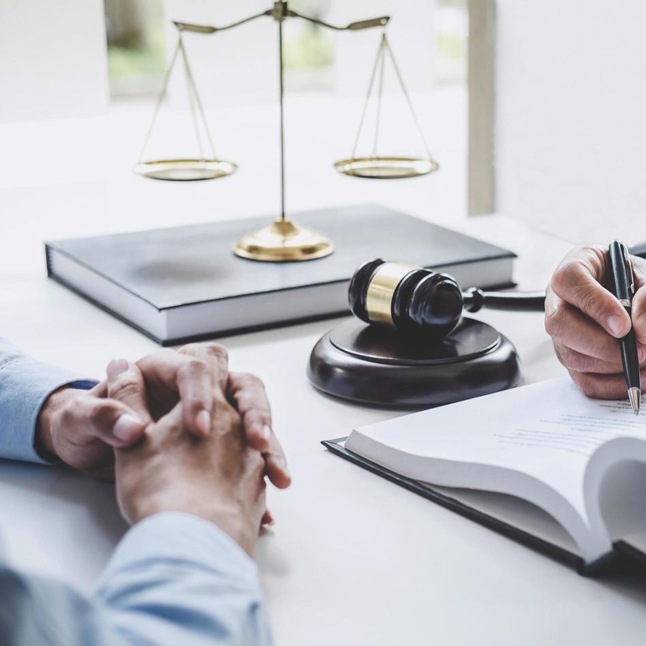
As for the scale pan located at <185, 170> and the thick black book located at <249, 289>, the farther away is the scale pan.
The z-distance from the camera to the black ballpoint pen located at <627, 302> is 3.5 feet.
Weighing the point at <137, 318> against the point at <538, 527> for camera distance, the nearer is the point at <538, 527>.
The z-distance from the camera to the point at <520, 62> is 6.3 feet.
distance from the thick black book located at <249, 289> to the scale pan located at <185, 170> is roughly 0.9 feet
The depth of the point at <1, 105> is 5.3 feet.
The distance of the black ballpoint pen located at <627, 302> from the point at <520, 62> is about 2.9 feet.
